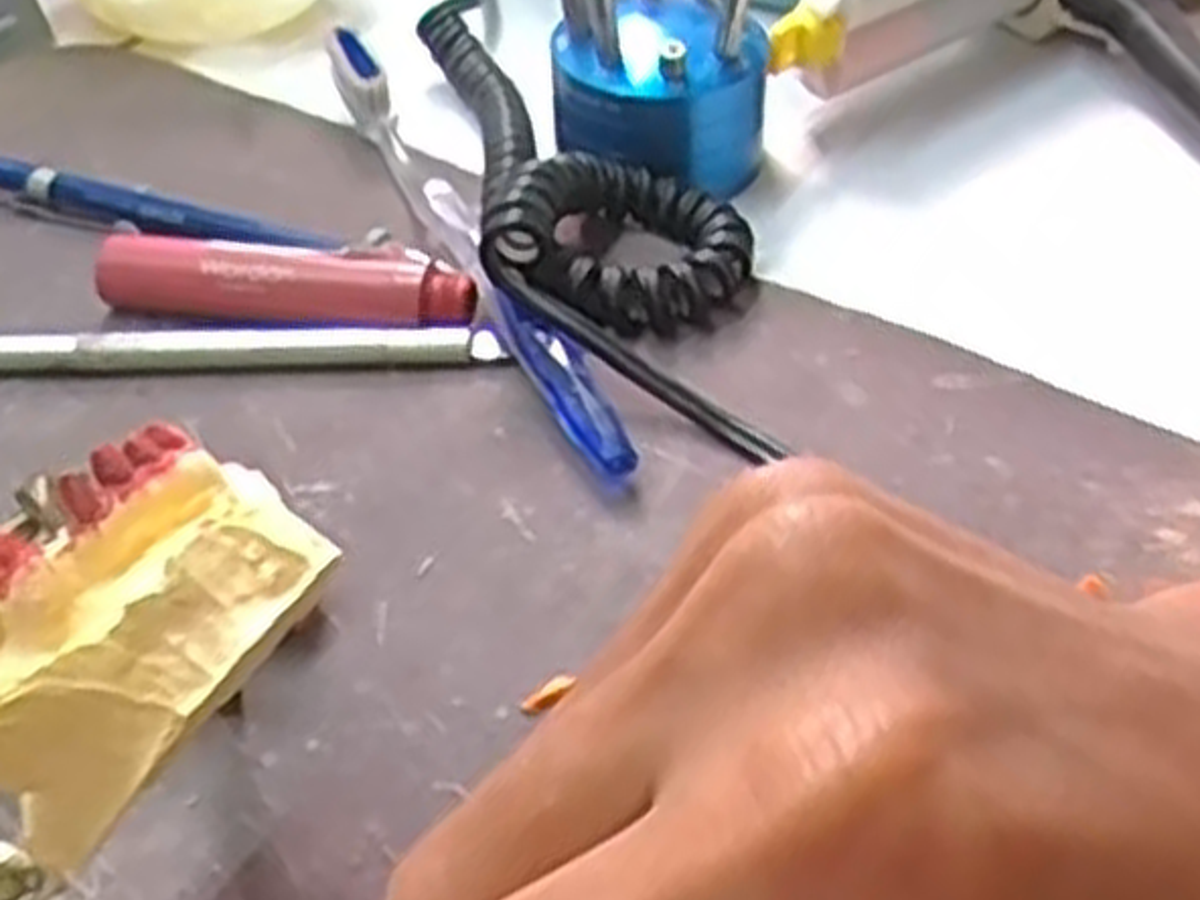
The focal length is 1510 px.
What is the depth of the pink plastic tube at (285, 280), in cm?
35.1
